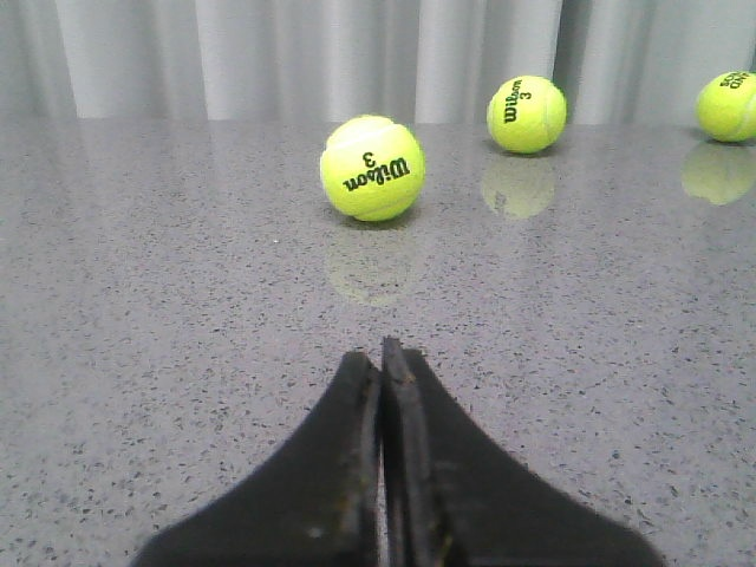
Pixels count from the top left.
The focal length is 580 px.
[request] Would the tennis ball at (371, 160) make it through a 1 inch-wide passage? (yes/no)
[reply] No
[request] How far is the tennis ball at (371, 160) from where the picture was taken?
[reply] Around 351 millimeters
